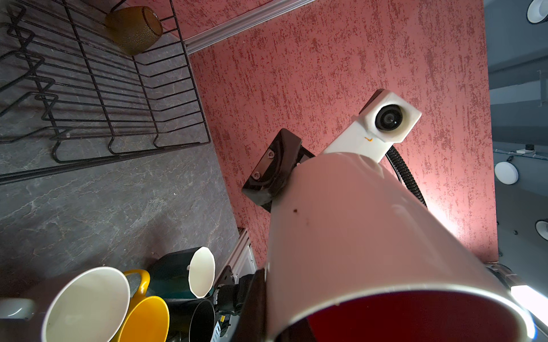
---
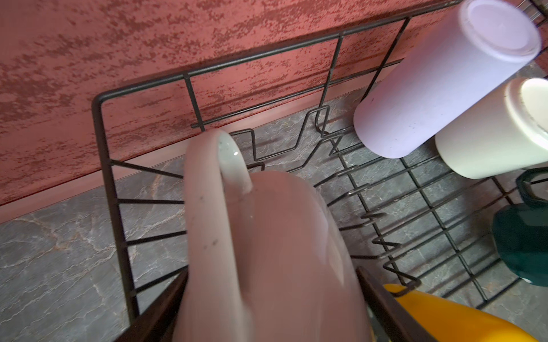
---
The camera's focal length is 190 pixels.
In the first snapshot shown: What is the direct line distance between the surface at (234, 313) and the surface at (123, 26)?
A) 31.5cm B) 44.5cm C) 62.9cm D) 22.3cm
C
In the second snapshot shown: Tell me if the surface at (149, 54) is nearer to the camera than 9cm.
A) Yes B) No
B
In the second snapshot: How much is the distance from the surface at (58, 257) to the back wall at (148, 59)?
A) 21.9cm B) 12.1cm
A
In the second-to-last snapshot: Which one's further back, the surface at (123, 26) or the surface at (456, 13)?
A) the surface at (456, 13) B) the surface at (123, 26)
A
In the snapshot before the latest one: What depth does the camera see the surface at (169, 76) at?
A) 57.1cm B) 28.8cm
A
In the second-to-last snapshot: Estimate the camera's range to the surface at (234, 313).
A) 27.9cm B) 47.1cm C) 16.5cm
B
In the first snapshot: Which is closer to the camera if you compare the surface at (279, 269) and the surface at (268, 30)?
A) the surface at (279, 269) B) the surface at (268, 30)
A
